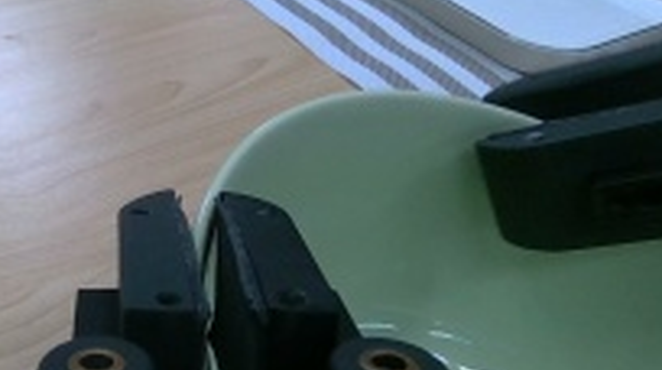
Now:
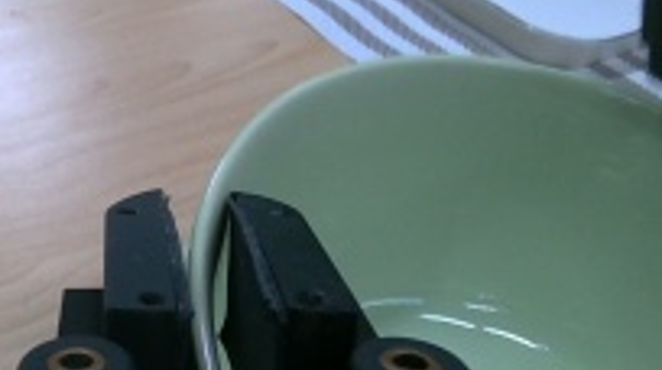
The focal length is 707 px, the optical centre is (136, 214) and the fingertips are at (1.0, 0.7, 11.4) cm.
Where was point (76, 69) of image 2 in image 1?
[71, 92]
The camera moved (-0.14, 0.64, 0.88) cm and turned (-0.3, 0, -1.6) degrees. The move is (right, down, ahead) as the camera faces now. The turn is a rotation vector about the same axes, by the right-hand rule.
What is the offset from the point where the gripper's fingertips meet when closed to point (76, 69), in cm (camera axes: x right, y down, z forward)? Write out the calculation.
In image 1: (71, 92)
Lens distortion: small
Without the rotation = (71, 92) rotated by (0.3, 0, 1.6) degrees = (74, 86)
Shift in y = 86 − 69 = 17 px
Pixels from centre = 86 − 214 = -128 px
Depth = (focal length × move down − pixels from centre × move ahead) / shift = (707 × 0.64 − (-128) × 0.88) / 17 = (452.48 − (-112.64)) / 17 = 565.12 / 17 = 33.2 cm
Right of the camera = (x − centre x) × depth / focal length = (76 − 136) × 33.2 / 707 = -2.8 cm
Down from the camera = (y − centre y) × depth / focal length = (69 − 214) × 33.2 / 707 = -6.8 cm
From the fingertips = (right, down, depth) − fingertips = (-2.8, -6.8, 33.2) − (1.0, 0.7, 11.4) = (-3.8, -7.5, 21.8) cm
Between the fingers? no
